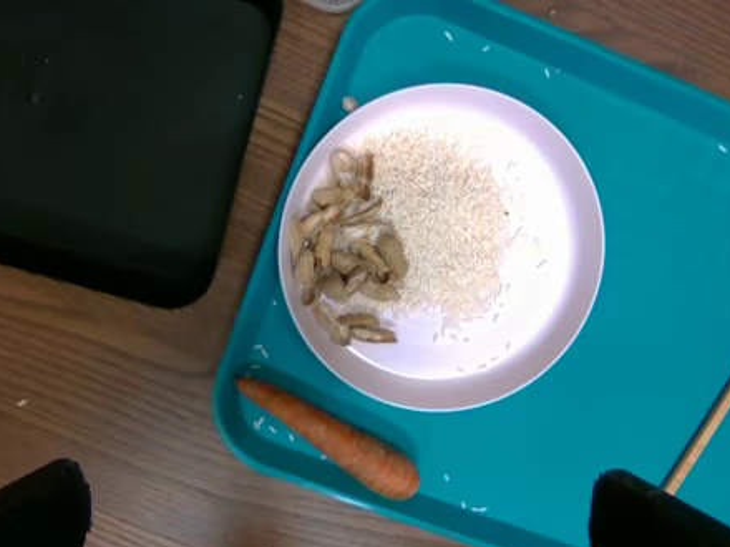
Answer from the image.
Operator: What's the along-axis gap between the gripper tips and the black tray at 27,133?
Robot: 25.1 centimetres
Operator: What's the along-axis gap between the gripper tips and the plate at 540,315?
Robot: 22.0 centimetres
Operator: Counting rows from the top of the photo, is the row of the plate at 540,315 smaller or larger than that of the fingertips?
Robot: smaller
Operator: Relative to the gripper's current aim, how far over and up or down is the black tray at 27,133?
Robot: 18.3 centimetres left and 2.2 centimetres up
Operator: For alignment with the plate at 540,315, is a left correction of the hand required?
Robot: no
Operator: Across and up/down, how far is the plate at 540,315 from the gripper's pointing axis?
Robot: 12.1 centimetres right and 8.1 centimetres down
